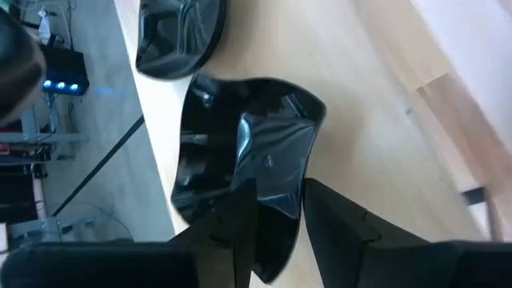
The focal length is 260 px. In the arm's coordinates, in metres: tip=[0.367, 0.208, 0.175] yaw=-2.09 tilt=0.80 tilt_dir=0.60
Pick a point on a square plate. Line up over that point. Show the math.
Square plate: pixel (264, 152)
Spot straight below the gripper: (281, 191)
Gap right in the image: about -0.004 m
Gap up in the image: about 0.017 m
Image right, in the arm's axes = (cos(yaw), sin(yaw)) = (cos(-2.09), sin(-2.09)) = (-0.496, -0.868)
Image up, in the arm's axes = (-sin(yaw), cos(yaw)) = (0.868, -0.496)
Move = gap right * image right + gap up * image up = -0.004 * (-0.496, -0.868) + 0.017 * (0.868, -0.496) = (0.017, -0.005) m
New position = tip + move = (0.367, 0.208) + (0.017, -0.005) = (0.384, 0.203) m
Distance to move = sqrt(0.017^2 + (-0.005)^2) = 0.018 m
Lined up before moving (within 0.02 m)? 0.018 < 0.02, so yes
